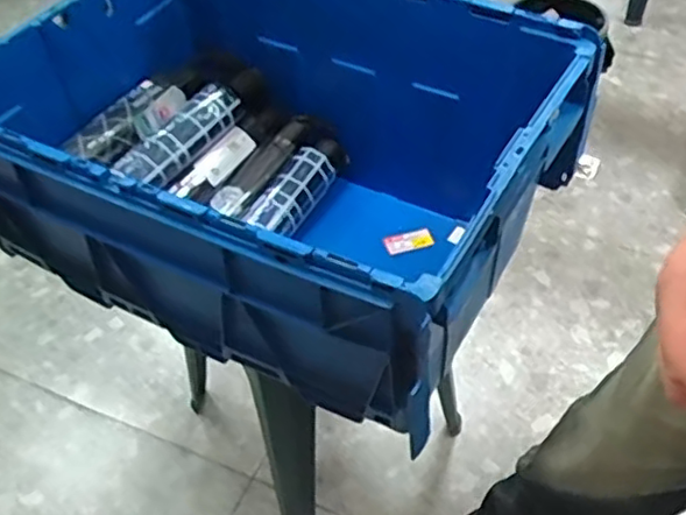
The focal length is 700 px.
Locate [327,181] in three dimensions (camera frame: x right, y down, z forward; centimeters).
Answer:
(-2.0, -10.4, 96.6)

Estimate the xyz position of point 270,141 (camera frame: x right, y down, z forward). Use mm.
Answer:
(-97, -157, 966)

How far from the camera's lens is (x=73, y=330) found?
1.368 m

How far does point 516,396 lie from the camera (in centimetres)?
128.4

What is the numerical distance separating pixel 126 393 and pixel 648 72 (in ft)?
5.248

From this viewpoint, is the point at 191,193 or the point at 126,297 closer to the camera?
the point at 126,297

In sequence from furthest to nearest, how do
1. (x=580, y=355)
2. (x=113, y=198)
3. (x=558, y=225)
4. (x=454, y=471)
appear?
(x=558, y=225) > (x=580, y=355) > (x=454, y=471) > (x=113, y=198)

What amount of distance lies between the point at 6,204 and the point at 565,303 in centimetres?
108.0

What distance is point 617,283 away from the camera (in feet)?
4.740

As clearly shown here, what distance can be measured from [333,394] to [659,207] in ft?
4.081

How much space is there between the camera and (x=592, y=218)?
1.592 metres

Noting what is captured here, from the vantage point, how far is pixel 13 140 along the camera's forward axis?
62.8 centimetres

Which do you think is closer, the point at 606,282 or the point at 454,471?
the point at 454,471

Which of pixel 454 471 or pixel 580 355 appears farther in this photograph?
pixel 580 355

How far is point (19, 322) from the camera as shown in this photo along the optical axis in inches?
54.13

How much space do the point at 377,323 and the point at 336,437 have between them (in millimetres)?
759

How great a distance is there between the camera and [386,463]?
120.0 centimetres

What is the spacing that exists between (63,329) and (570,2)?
1331 mm

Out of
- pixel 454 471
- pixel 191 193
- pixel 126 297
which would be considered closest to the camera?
pixel 126 297

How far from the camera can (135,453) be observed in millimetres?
1211

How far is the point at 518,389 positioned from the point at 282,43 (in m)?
0.755

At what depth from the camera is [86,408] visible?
50.07 inches

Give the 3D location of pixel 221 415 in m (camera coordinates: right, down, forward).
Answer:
(-0.214, 0.280, 1.261)
